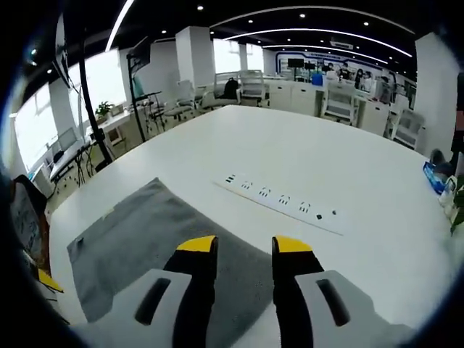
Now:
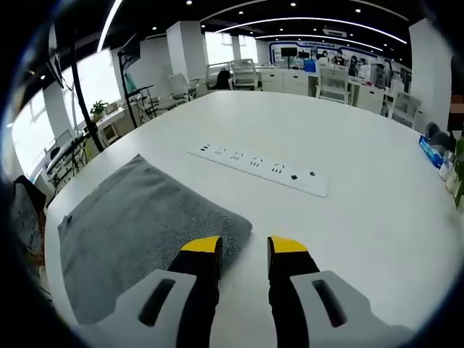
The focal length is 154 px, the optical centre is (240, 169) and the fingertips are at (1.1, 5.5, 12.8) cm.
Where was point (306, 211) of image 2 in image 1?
[327, 248]
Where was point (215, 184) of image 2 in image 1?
[247, 223]
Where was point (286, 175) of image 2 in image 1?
[312, 215]
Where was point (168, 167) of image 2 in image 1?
[191, 198]
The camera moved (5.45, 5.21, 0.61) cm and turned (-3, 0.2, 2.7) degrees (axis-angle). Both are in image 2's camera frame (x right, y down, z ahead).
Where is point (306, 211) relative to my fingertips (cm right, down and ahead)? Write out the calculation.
Match in image 1: (327, 248)
Lens distortion: too large to triangulate
Estimated depth ≈ 18.5 cm
Right of the camera ≈ 8.7 cm
Down from the camera ≈ 5.5 cm
Offset = (right, down, depth) - fingertips = (8.7, 5.5, 18.5) - (1.1, 5.5, 12.8) = (7.6, 0.0, 5.7) cm
Is that point where the fingertips would close? no
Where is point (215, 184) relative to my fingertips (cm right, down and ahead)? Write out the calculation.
Match in image 1: (247, 223)
Lens distortion: small
Corrected for the turn = (247, 223) rotated by (3, -0.2, -2.7) degrees = (249, 214)
Shift in x = 249 - 215 = 34 px
Pixels from centre = 249 - 240 = 9 px
Depth = (focal length × move right - pixels from centre × move ahead) / shift = (154 × 5.45 - 9 × 0.61) / 34 = (839.3 - 5.49) / 34 = 833.81 / 34 = 24.5 cm
Right of the camera = (x - centre x) × depth / focal length = (215 - 240) × 24.5 / 154 = -4.0 cm
Down from the camera = (y - centre y) × depth / focal length = (184 - 169) × 24.5 / 154 = 2.4 cm
Offset = (right, down, depth) - fingertips = (-4.0, 2.4, 24.5) - (1.1, 5.5, 12.8) = (-5.1, -3.1, 11.7) cm
Is that point where the fingertips would close? no
